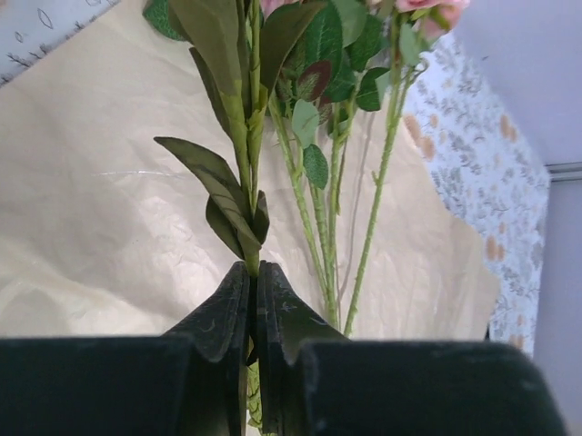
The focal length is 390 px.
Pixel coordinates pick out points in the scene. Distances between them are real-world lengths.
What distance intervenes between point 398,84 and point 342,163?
11.4 cm

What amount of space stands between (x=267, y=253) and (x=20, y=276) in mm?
161

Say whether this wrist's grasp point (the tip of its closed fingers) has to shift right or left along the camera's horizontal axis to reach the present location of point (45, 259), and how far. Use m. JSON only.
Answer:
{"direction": "left", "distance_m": 0.111}

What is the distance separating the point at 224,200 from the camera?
10.5 centimetres

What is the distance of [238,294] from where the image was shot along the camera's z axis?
10.3 cm

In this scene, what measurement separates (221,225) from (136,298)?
13.5 centimetres

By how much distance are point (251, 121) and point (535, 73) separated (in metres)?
0.636

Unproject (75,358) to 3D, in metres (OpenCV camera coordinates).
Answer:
(-0.018, 0.012, 0.031)

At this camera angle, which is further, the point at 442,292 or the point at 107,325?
the point at 442,292

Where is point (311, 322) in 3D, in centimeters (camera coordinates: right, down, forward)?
(0.4, 2.3, 8.6)

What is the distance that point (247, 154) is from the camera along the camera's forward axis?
105mm

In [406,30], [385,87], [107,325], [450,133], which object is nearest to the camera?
[107,325]

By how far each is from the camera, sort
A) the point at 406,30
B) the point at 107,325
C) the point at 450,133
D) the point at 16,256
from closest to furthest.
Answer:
the point at 16,256, the point at 107,325, the point at 406,30, the point at 450,133

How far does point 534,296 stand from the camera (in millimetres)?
732

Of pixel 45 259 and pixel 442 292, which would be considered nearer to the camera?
pixel 45 259

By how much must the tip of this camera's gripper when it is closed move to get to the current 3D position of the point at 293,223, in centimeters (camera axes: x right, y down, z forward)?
(1.4, -1.6, 16.4)

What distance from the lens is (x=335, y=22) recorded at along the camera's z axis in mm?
239

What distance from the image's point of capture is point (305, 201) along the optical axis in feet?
0.970

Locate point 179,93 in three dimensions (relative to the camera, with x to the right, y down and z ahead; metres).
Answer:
(-0.072, -0.080, 0.247)

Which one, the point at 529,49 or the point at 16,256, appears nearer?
the point at 16,256

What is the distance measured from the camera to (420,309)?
1.443ft

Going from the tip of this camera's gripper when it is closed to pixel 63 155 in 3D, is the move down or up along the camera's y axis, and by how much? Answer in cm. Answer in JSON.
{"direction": "up", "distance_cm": 5.3}

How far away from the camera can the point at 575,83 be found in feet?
1.951

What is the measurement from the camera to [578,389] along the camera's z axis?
2.247 ft

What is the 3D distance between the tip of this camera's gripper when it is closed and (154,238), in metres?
0.106

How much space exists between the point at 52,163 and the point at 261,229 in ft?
0.472

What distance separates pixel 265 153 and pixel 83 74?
13.2 cm
